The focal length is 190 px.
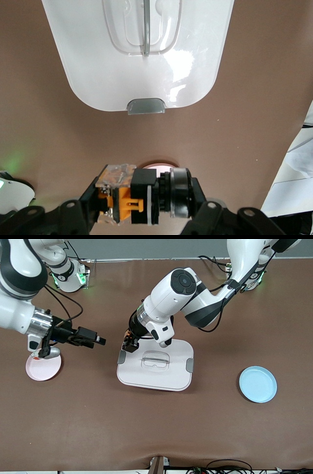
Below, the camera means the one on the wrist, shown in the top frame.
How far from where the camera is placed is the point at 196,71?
297mm

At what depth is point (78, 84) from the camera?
0.951ft

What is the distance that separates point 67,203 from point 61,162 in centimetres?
57.1

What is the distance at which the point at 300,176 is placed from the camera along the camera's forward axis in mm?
851

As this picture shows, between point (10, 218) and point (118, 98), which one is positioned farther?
point (118, 98)

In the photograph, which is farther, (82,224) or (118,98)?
(118,98)

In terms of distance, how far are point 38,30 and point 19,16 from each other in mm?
35

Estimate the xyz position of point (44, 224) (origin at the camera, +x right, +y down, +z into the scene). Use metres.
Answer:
(-0.061, 0.056, 0.101)

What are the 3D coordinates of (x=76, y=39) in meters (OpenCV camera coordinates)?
(-0.107, -0.106, 0.250)

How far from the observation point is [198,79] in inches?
12.08

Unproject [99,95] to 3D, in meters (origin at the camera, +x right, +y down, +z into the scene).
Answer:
(-0.094, -0.039, 0.305)

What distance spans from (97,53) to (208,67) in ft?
0.545

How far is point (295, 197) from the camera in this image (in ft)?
3.239

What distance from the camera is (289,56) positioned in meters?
0.469

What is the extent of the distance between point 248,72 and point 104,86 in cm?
37.3

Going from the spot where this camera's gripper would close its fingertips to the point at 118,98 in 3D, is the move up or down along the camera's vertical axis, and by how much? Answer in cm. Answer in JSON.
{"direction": "up", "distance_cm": 9.6}

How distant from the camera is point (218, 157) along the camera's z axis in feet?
2.258

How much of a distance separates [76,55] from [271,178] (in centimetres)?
90.0

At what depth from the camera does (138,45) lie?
0.263 meters

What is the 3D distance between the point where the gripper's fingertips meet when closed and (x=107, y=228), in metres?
0.886

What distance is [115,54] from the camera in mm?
267

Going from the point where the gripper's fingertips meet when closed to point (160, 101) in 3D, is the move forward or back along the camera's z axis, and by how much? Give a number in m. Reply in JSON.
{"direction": "forward", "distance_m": 0.158}

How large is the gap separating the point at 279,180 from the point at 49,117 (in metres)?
0.948

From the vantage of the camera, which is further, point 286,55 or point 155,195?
point 286,55

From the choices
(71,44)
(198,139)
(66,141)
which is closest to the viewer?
(71,44)

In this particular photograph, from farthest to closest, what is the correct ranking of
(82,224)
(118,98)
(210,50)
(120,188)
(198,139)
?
(198,139) → (118,98) → (210,50) → (120,188) → (82,224)

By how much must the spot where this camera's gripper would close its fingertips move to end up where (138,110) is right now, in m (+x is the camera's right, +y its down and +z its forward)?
(-0.023, -0.077, 0.159)
